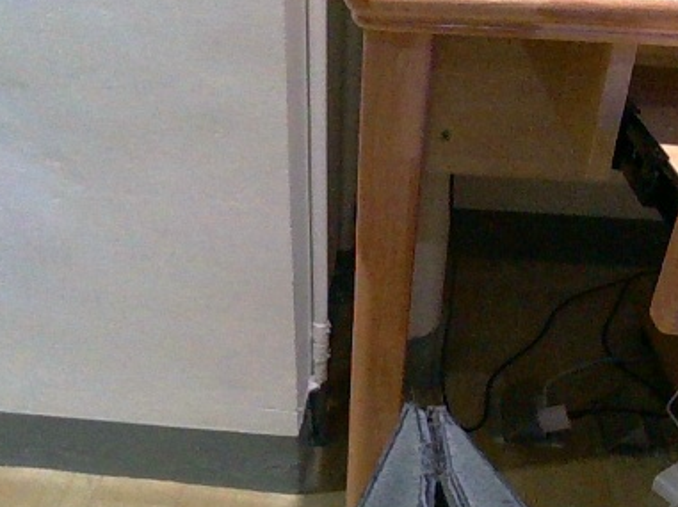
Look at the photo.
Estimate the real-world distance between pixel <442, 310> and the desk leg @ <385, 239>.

74.7 centimetres.

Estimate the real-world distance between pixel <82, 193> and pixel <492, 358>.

80.9 centimetres.

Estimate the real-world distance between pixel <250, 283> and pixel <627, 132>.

53.7 centimetres.

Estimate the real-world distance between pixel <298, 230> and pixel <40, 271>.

32.4 centimetres.

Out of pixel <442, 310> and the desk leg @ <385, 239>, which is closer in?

The desk leg @ <385, 239>.

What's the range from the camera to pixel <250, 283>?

85.3 centimetres.

